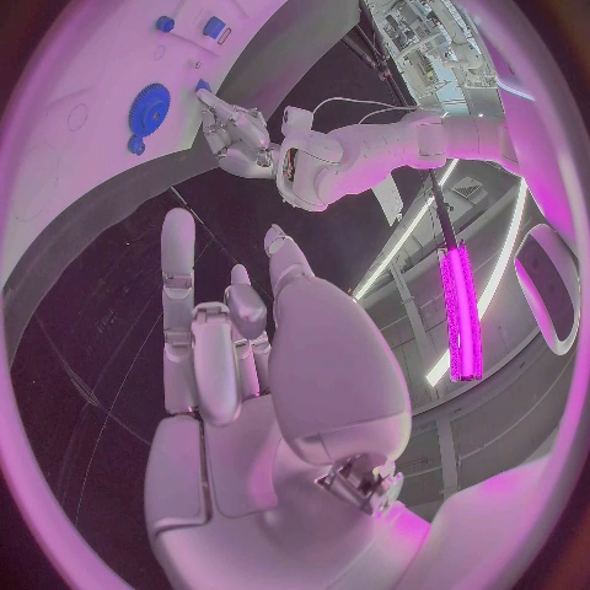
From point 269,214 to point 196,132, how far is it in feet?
2.519

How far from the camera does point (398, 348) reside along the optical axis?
2.434 metres

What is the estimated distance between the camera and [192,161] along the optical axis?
0.325 metres

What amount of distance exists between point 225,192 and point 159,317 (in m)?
0.679

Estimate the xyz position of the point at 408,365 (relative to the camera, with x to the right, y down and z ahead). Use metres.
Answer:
(1.927, 0.924, 2.178)

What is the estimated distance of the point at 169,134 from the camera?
18.7 cm

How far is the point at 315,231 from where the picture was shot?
42.97 inches

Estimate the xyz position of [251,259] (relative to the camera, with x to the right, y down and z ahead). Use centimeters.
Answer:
(-25.3, -18.4, 108.4)

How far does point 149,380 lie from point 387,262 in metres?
2.862

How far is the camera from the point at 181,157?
10.71 inches

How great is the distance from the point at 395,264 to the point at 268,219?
260.1cm

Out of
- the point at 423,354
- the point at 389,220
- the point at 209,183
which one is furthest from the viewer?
the point at 423,354

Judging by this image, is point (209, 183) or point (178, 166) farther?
point (209, 183)

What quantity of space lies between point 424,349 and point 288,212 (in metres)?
2.115

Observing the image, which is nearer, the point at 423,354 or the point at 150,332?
the point at 150,332

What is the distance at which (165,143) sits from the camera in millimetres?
194

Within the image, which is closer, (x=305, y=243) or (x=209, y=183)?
(x=209, y=183)

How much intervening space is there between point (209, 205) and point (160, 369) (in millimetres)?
787

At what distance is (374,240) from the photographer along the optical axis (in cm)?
117.9

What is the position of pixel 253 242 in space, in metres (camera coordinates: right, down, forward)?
(-0.233, -0.271, 1.058)

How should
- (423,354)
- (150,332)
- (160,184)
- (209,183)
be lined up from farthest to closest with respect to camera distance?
(423,354) → (209,183) → (150,332) → (160,184)

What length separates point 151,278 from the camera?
622 mm

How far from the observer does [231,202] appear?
0.929 m
